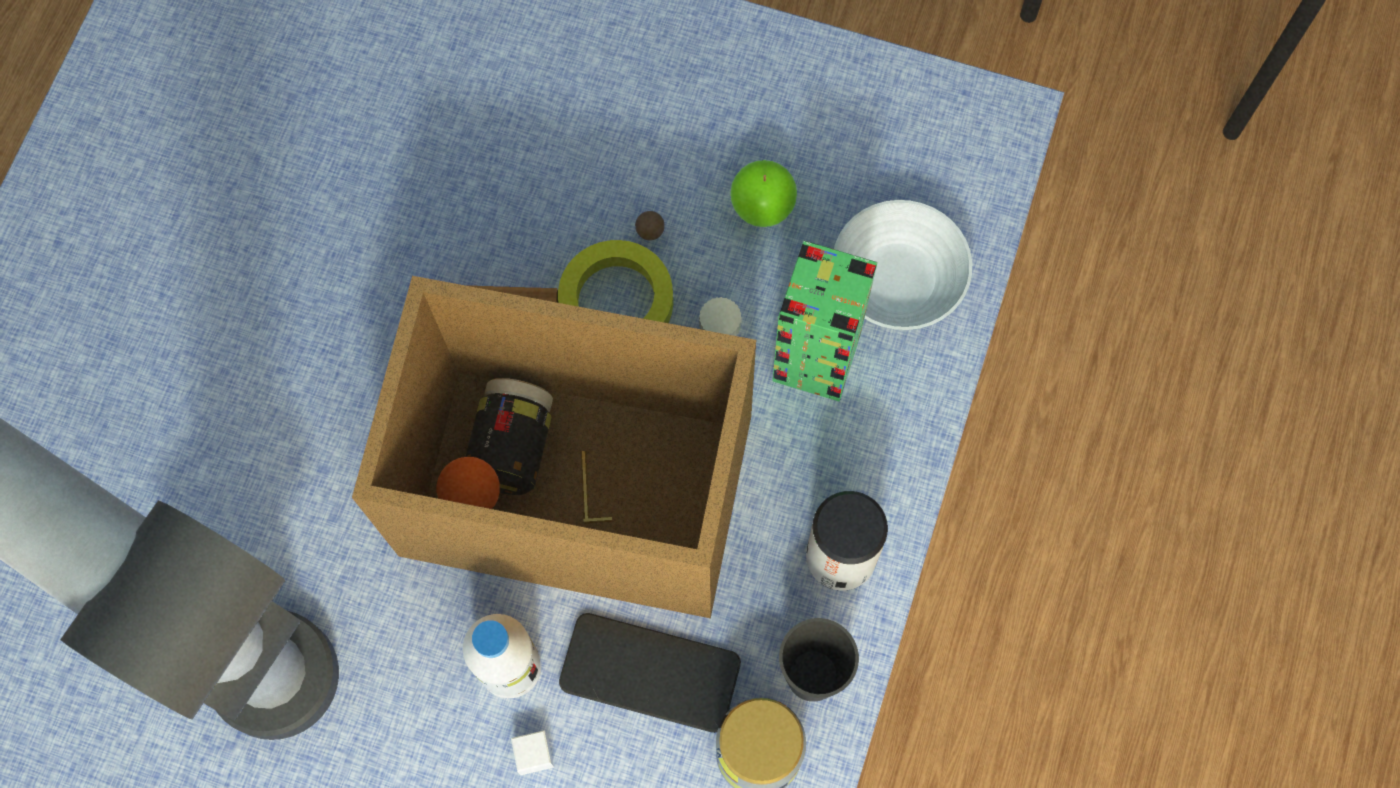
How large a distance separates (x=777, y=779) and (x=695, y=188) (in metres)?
0.607

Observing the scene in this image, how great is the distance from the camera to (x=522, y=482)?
158.7cm

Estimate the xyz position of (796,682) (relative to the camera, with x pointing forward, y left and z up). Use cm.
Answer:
(158.0, -8.9, -26.5)

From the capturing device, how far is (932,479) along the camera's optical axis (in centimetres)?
164.2

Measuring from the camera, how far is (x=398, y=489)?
1516mm

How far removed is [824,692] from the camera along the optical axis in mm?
1577

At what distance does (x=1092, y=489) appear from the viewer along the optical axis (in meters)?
2.590

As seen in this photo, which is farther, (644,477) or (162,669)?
(644,477)

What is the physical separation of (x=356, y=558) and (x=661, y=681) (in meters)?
0.312

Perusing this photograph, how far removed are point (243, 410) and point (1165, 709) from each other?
145.1cm

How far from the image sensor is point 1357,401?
263.0 centimetres

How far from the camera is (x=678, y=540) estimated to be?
162.3cm

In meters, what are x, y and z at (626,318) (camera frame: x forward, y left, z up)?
(1.461, 0.062, 0.064)

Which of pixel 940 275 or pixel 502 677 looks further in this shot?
pixel 940 275

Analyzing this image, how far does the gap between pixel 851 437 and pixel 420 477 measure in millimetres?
411

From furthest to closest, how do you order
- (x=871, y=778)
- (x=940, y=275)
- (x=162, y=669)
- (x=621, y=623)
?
1. (x=871, y=778)
2. (x=940, y=275)
3. (x=621, y=623)
4. (x=162, y=669)

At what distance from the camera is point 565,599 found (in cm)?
161.0

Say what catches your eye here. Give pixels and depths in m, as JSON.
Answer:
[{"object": "bowl", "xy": [909, 262], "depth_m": 1.707}, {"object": "cup", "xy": [818, 659], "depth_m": 1.586}]
